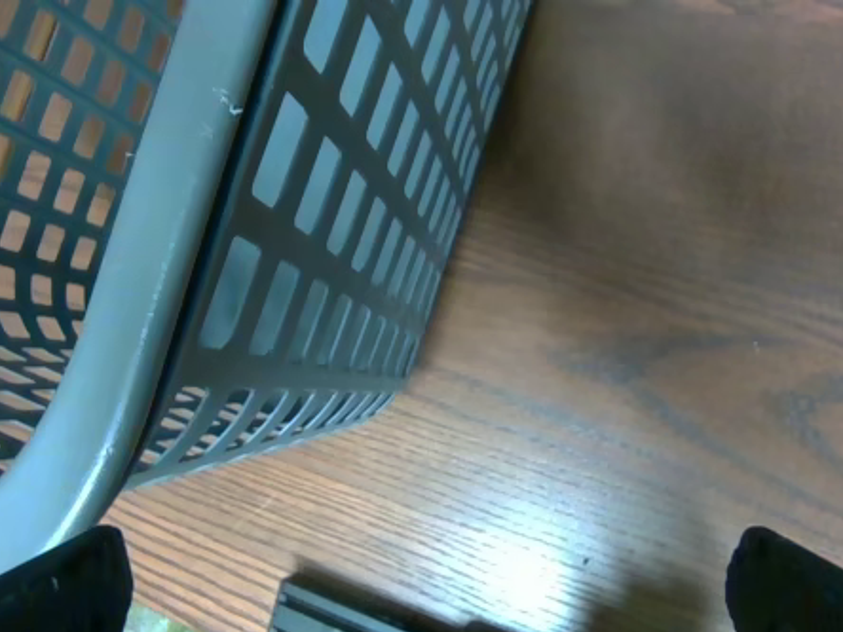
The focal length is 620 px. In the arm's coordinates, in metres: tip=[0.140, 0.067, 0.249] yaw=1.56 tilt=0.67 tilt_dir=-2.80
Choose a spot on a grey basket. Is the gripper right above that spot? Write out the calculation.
Grey basket: at (255, 268)
Going straight down, the gripper lands at: (547, 481)
Error right in the picture ≈ -0.047 m
Error up in the picture ≈ 0.057 m
Picture right, in the arm's axes = (cos(yaw), sin(yaw)) = (cos(1.56), sin(1.56)) = (0.011, 1.000)
Picture up, in the arm's axes = (-sin(yaw), cos(yaw)) = (-1.000, 0.011)
Move = error right · picture right + error up · picture up = -0.047 · (0.011, 1.000) + 0.057 · (-1.000, 0.011) = (-0.058, -0.046) m
Target = tip + move = (0.140, 0.067) + (-0.058, -0.046) = (0.082, 0.021) m
Length of the move = √((-0.058)² + (-0.046)²) = 0.074 m
Lined up (within 0.02 m)? 0.074 ≥ 0.02, so no
